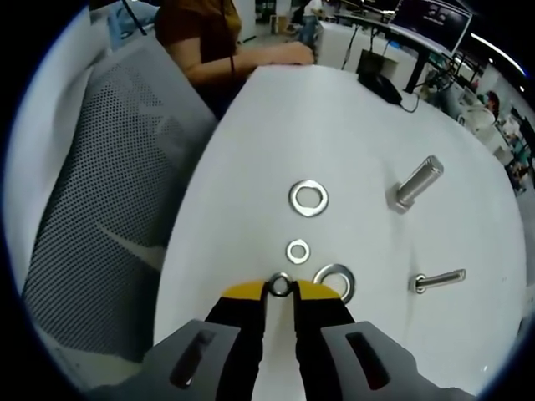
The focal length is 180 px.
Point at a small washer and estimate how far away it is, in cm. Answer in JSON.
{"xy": [303, 210], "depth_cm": 15.0}
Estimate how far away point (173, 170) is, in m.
0.18
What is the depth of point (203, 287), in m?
0.12
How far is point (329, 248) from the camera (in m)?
0.14
